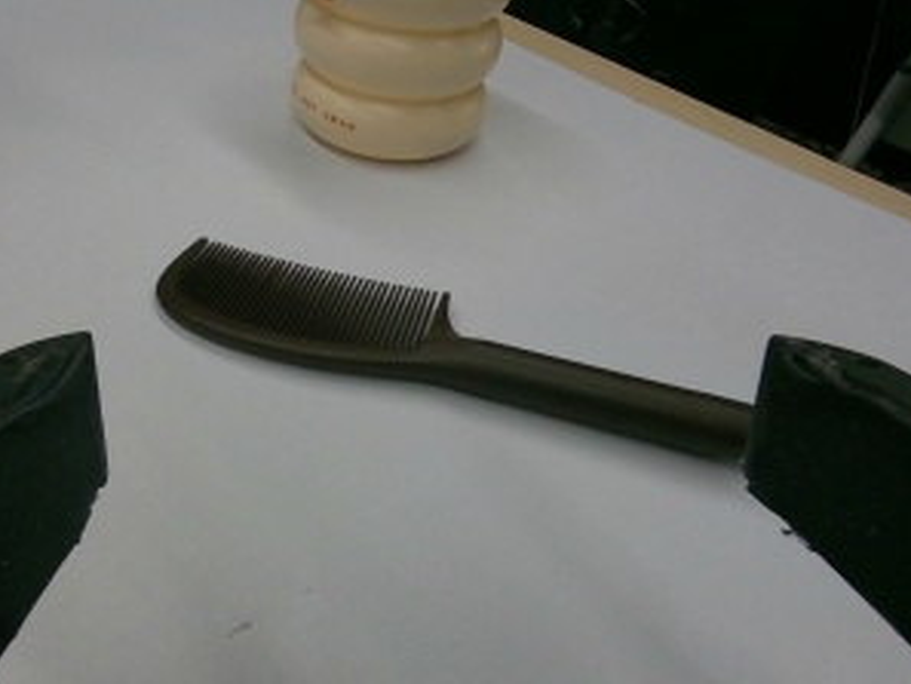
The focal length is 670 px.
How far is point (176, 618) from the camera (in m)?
0.162
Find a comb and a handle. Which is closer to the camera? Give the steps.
Comb: pixel (311, 317), depth ≈ 23.4 cm
Handle: pixel (673, 415), depth ≈ 20.5 cm
Depths: 20.5 < 23.4
Answer: handle
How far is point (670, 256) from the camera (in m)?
0.298
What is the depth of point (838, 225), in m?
0.331
